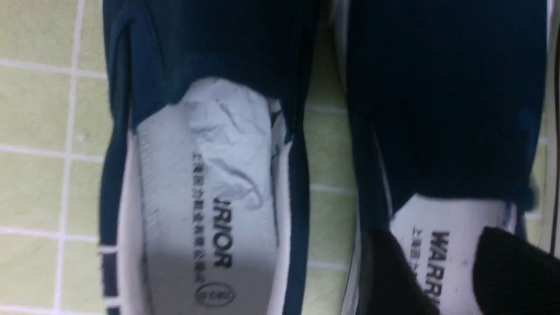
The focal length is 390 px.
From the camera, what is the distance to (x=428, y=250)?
0.581 feet

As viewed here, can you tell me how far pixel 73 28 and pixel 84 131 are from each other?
1.85 inches

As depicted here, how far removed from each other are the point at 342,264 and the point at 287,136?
9.7 cm

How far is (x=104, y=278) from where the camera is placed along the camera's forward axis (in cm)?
12.9

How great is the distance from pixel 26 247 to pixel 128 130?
108 millimetres

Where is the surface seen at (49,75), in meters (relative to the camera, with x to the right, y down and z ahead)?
(-0.108, -0.040, 0.183)

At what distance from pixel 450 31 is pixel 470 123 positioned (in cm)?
4.1

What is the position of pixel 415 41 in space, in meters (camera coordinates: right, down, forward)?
(0.058, -0.053, 0.173)

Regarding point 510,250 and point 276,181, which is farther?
point 276,181

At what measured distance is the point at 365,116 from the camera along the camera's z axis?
0.18m

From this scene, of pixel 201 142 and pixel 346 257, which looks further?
pixel 346 257

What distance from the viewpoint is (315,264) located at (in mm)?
202

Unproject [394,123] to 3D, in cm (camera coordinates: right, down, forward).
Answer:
(4.9, -1.7, 17.4)

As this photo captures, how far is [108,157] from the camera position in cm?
13.0

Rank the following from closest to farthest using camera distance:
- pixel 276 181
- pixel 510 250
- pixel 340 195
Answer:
pixel 510 250, pixel 276 181, pixel 340 195

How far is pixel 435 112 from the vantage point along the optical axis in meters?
0.17

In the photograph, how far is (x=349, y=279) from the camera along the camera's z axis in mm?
203

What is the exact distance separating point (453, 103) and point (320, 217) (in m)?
0.08

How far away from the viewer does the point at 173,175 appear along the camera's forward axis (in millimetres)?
168

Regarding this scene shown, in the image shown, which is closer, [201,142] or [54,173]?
[201,142]

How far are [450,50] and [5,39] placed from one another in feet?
0.66

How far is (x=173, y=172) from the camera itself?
168 millimetres

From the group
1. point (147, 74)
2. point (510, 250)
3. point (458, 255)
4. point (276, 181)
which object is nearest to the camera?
point (510, 250)
